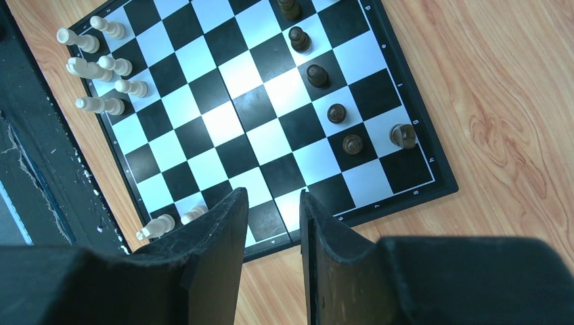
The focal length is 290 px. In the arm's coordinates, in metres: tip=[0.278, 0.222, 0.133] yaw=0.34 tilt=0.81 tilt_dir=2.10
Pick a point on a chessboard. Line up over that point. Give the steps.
Chessboard: at (230, 128)
Going straight down, the gripper lands at: (302, 172)
Error right in the image ≈ -0.065 m
Error up in the image ≈ 0.039 m
Image right, in the arm's axes = (cos(yaw), sin(yaw)) = (cos(0.34), sin(0.34)) = (0.943, 0.333)
Image up, in the arm's axes = (-sin(yaw), cos(yaw)) = (-0.333, 0.943)
Move = error right × image right + error up × image up = -0.065 × (0.943, 0.333) + 0.039 × (-0.333, 0.943) = (-0.074, 0.015) m
Goal = tip + move = (0.278, 0.222) + (-0.074, 0.015) = (0.204, 0.237) m
Distance to move = √((-0.074)² + 0.015²) = 0.076 m
Lined up before the move (within 0.02 m)? 0.076 ≥ 0.02, so no
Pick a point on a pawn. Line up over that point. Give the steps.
Pawn: at (134, 88)
Going straight down, the gripper lands at: (302, 172)
Error right in the image ≈ -0.154 m
Error up in the image ≈ 0.076 m
Image right, in the arm's axes = (cos(yaw), sin(yaw)) = (cos(0.34), sin(0.34)) = (0.943, 0.333)
Image up, in the arm's axes = (-sin(yaw), cos(yaw)) = (-0.333, 0.943)
Move = error right × image right + error up × image up = -0.154 × (0.943, 0.333) + 0.076 × (-0.333, 0.943) = (-0.171, 0.020) m
Goal = tip + move = (0.278, 0.222) + (-0.171, 0.020) = (0.107, 0.242) m
Distance to move = √((-0.171)² + 0.020²) = 0.172 m
Lined up before the move (within 0.02 m)? 0.172 ≥ 0.02, so no
